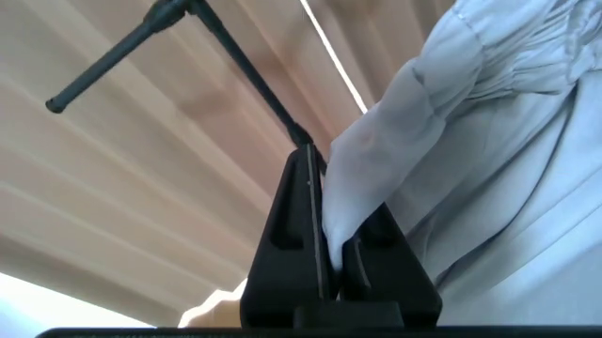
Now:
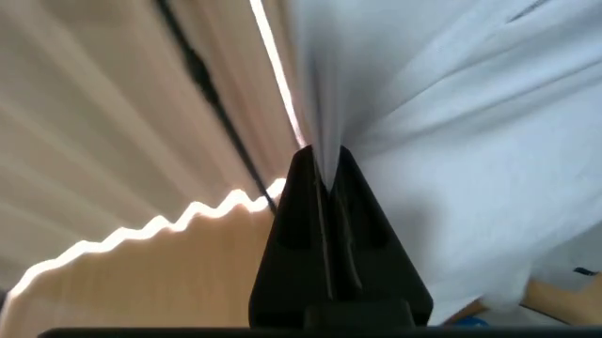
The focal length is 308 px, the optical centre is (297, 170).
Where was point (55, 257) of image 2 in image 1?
[200, 305]
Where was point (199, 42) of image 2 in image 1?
[295, 109]
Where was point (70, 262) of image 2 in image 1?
[211, 309]
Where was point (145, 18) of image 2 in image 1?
[251, 101]
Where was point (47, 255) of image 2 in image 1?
[194, 303]
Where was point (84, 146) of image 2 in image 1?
[215, 210]
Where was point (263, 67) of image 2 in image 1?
[353, 116]
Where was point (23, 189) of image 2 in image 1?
[176, 249]
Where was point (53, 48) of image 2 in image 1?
[190, 139]
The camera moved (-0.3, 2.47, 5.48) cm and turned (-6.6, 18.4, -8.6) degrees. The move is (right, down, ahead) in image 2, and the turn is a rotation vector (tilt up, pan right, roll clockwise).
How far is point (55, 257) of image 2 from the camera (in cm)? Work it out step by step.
In image 1: (200, 305)
Lens distortion: small
Corrected for the turn = (200, 305) rotated by (6.6, -18.4, 8.6) degrees = (61, 259)
Parallax in x = 61 − 55 = 6 px, too small to triangulate
Depth by eye ≈ 135.2 cm
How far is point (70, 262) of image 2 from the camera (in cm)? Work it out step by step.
In image 1: (211, 309)
Lens distortion: small
Corrected for the turn = (211, 309) rotated by (6.6, -18.4, 8.6) degrees = (76, 264)
Parallax in x = 76 − 70 = 6 px, too small to triangulate
Depth by eye ≈ 140.8 cm
